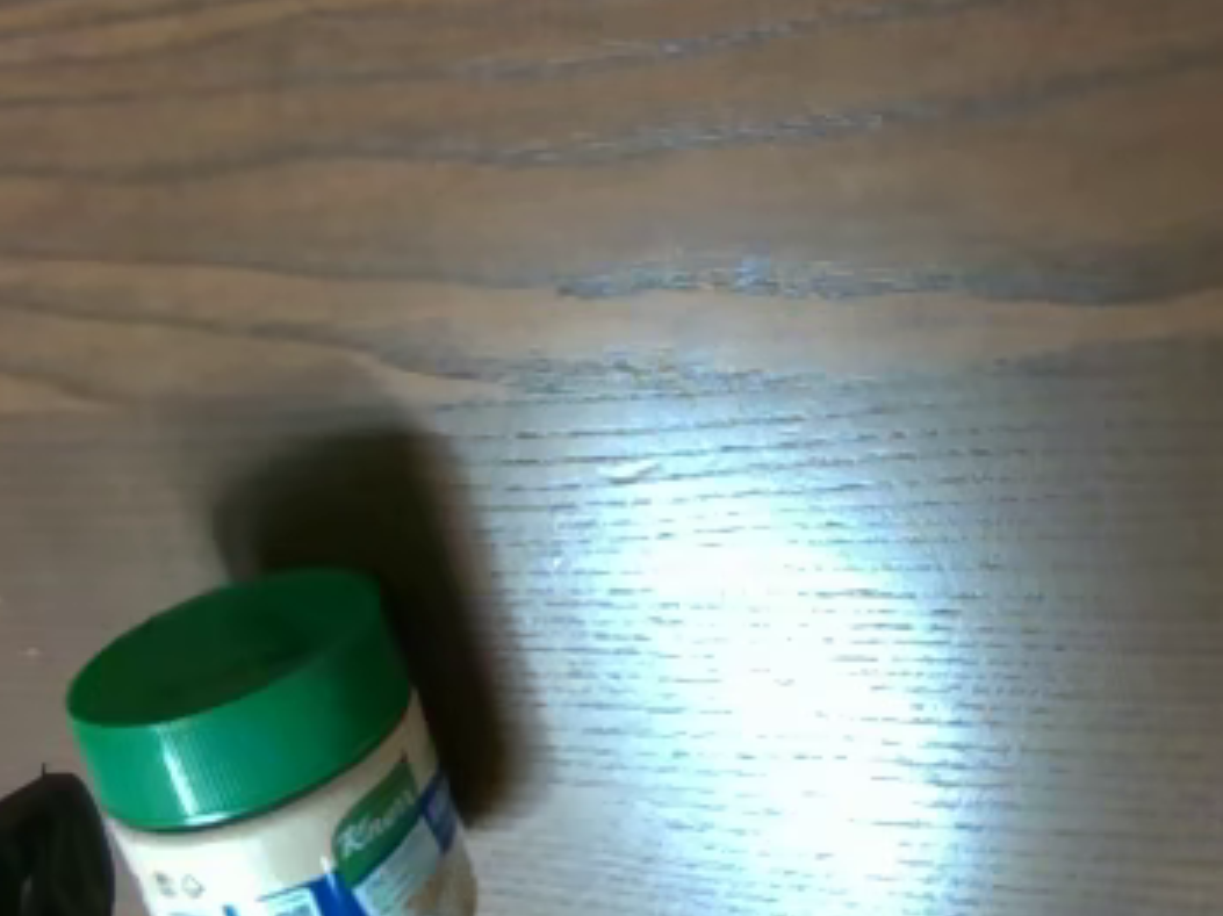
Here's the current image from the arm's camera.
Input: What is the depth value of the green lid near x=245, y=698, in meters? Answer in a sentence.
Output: Looking through the camera, the green lid near x=245, y=698 is about 0.208 m away.
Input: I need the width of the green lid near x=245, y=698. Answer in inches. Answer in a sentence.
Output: In reality, the green lid near x=245, y=698 is 2.3 in wide.
